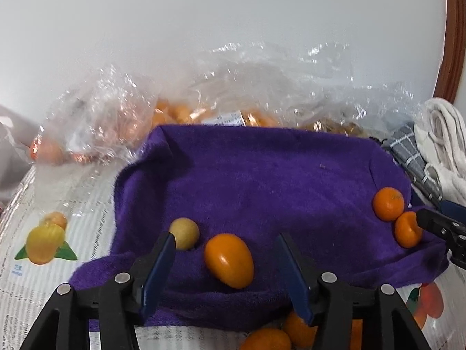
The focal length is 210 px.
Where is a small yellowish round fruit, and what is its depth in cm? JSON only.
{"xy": [186, 231], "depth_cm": 15.5}
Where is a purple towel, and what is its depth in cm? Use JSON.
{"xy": [255, 184], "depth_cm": 22.7}
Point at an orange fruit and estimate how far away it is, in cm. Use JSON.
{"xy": [388, 203], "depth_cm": 18.2}
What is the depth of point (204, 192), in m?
0.21
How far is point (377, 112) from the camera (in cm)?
25.5
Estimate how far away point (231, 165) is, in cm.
25.0
